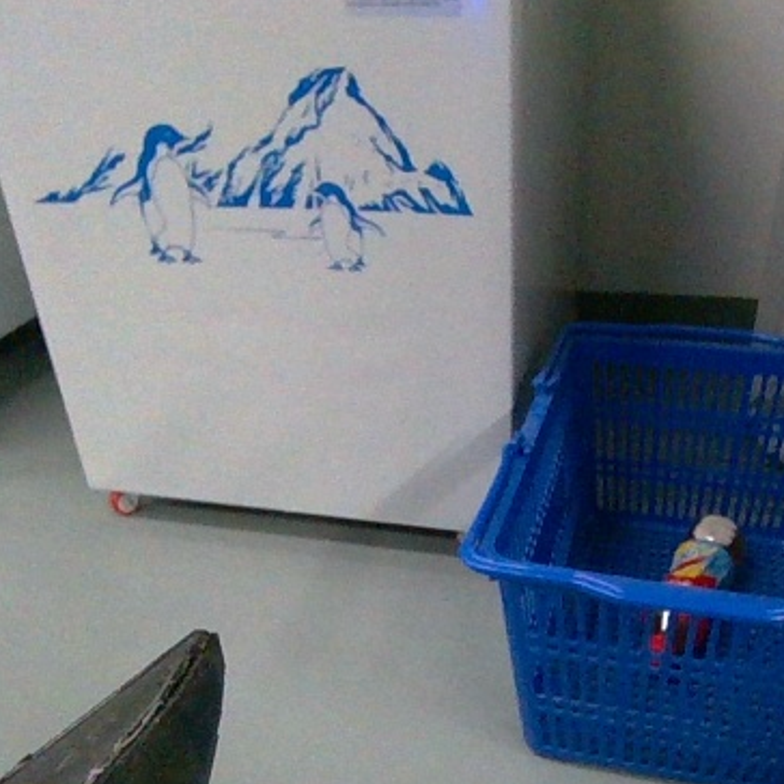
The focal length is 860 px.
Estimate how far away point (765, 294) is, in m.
1.238
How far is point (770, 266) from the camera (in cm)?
121.6
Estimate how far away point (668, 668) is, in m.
0.654
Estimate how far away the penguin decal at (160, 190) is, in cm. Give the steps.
Actual size ≈ 12.4 cm
Edge pixels: (160, 126), (160, 261)
Size in pixels = 261 - 126 = 135 px
Distance = focal length × actual size / size in pixels = 860 × 12.4 / 135 = 79.0 cm
